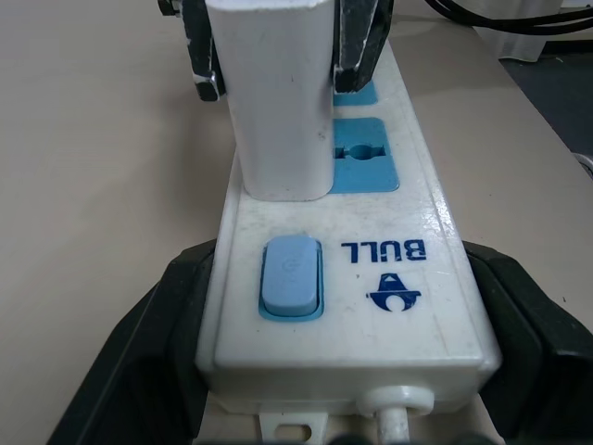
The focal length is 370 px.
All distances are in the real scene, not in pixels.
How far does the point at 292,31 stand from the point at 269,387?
0.213 feet

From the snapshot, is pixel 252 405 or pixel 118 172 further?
pixel 118 172

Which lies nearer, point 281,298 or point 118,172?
point 281,298

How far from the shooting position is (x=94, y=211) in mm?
134

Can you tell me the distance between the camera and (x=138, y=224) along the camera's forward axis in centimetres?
12.9

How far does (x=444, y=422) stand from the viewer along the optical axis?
85mm

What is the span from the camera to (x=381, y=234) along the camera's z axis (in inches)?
3.29

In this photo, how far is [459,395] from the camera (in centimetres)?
7.3

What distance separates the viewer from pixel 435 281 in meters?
0.074

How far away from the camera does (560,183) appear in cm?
13.9

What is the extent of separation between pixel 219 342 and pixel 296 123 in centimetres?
4.5

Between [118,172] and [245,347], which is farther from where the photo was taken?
[118,172]

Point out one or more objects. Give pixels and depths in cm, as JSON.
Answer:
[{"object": "white charger", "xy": [277, 103], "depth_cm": 7.0}, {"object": "power strip", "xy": [408, 279], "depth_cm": 7.5}]

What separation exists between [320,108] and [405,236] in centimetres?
3.4

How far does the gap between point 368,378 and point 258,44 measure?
0.207 feet

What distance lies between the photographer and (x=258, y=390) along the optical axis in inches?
2.86

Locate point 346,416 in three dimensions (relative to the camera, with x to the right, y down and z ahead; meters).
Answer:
(0.012, 0.045, 0.085)

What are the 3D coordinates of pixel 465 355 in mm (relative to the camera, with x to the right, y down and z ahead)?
(30, 23, 65)
